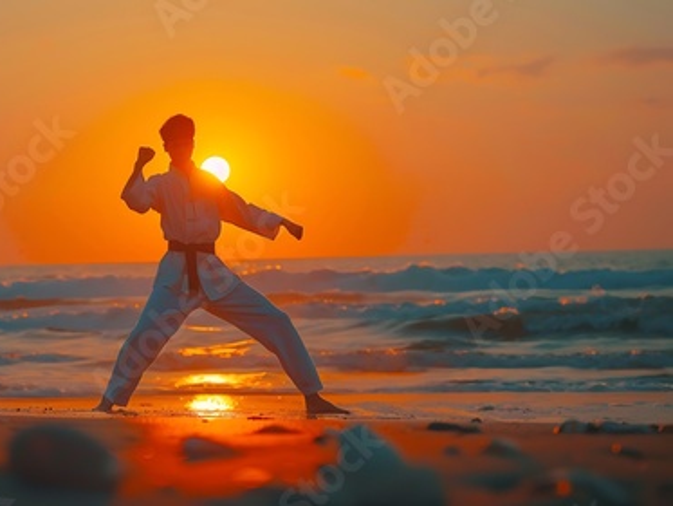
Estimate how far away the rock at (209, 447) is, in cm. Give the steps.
Edges: (181, 449), (237, 449)
Real size ≈ 20.3 cm
Size in pixels = 237 − 181 = 56 px
Focal length ≈ 1280 px
Distance from the camera = focal length × real size / size in pixels = 1280 × 20.3 / 56 = 464.0 cm
